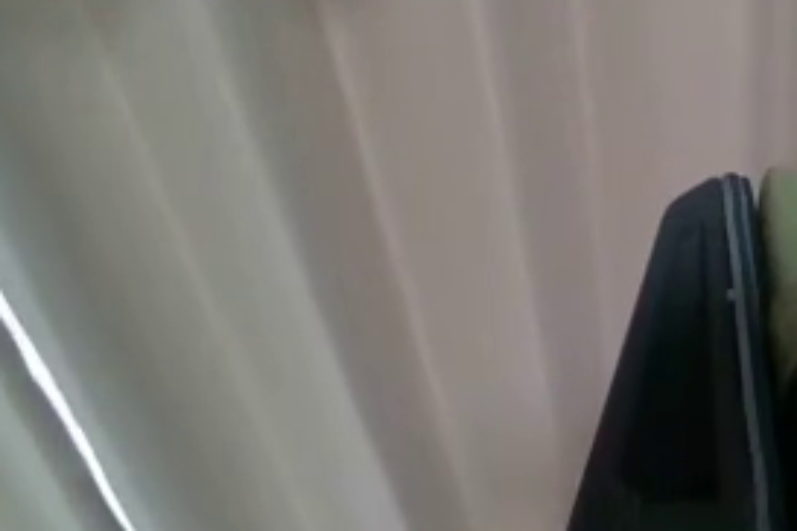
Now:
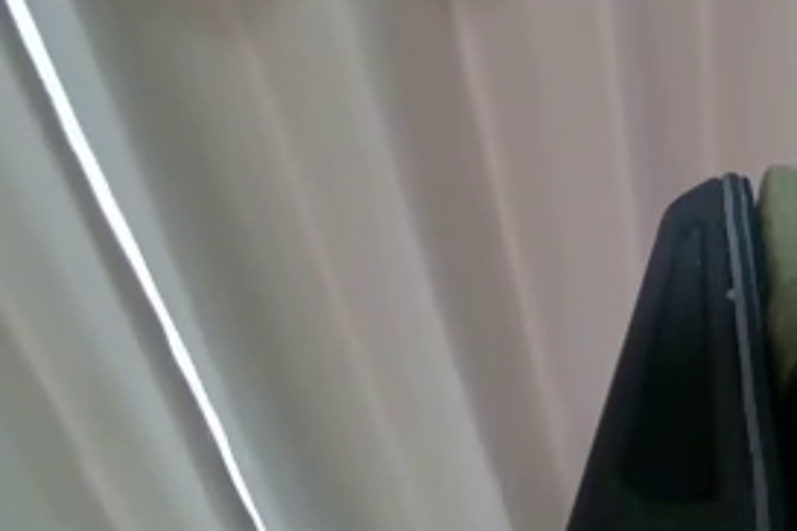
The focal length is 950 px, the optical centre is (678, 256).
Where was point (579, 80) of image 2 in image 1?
[453, 81]
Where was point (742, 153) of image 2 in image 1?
[625, 150]
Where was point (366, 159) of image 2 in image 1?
[232, 166]
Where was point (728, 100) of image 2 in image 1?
[606, 97]
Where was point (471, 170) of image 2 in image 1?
[345, 174]
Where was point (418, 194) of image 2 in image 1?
[290, 199]
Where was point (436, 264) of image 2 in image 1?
[312, 269]
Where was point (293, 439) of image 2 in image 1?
[168, 451]
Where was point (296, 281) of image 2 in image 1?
[163, 292]
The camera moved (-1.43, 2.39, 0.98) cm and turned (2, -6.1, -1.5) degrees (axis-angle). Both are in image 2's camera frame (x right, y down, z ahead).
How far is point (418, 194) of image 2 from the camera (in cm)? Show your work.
In image 1: (290, 199)
Lens distortion: small
Without the rotation = (290, 199) rotated by (-2, 6.1, 1.5) degrees = (405, 225)
Parallax in y = 225 - 194 = 31 px
Pixels from centre = 225 - 256 = -31 px
Depth = (focal length * move down - pixels from centre * move ahead) / parallax = (950 * 2.39 - (-31) * 0.98) / 31 = (2270.5 - (-30.38)) / 31 = 2300.88 / 31 = 74.2 cm
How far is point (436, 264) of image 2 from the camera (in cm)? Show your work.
In image 1: (312, 269)
Lens distortion: small
Without the rotation = (312, 269) rotated by (-2, 6.1, 1.5) degrees = (423, 293)
Parallax in y = 293 - 264 = 29 px
Pixels from centre = 293 - 256 = 37 px
Depth = (focal length * move down - pixels from centre * move ahead) / parallax = (950 * 2.39 - 37 * 0.98) / 29 = (2270.5 - 36.26) / 29 = 2234.24 / 29 = 77.0 cm
